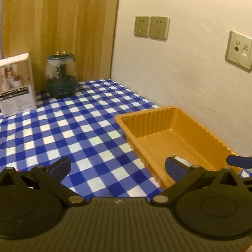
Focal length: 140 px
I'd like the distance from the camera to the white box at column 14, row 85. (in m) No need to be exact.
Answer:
0.34
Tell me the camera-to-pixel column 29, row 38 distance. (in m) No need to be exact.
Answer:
0.38
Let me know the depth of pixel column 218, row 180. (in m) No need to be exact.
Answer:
0.07
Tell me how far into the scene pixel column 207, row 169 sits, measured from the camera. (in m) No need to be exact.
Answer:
0.31
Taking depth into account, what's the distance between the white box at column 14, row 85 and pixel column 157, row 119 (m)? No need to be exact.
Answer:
0.45
